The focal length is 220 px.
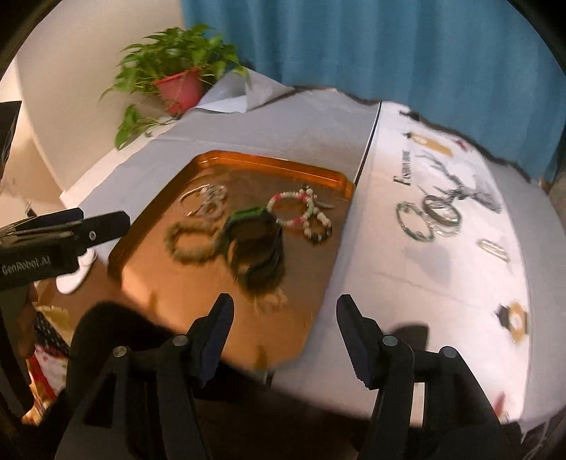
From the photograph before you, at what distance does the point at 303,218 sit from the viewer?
0.236 m

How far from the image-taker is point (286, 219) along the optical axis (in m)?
0.249

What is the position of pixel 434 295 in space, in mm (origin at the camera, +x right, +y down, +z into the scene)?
(152, 58, 178)

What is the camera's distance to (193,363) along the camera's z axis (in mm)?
65

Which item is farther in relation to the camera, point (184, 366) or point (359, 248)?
point (359, 248)

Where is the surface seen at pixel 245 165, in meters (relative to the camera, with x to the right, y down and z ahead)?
(-0.060, -0.114, 0.322)

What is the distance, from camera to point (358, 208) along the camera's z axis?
0.839 feet

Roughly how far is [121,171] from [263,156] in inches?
13.43

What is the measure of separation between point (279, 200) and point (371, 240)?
0.120 metres

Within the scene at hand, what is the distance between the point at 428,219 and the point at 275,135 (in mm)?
306

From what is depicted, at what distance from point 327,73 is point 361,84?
0.124 metres

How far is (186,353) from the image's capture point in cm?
6.8

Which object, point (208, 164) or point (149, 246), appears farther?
point (208, 164)

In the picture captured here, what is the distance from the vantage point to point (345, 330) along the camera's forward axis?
95 millimetres

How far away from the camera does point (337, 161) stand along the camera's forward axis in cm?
32.2

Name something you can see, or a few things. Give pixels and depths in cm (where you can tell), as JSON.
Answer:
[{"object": "white printed cloth", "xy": [442, 269], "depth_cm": 19.4}, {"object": "green band", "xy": [255, 230]}, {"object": "copper tray", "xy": [248, 159], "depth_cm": 31.9}]

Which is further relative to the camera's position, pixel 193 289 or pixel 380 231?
pixel 380 231

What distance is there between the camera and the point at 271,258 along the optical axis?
19.4 centimetres
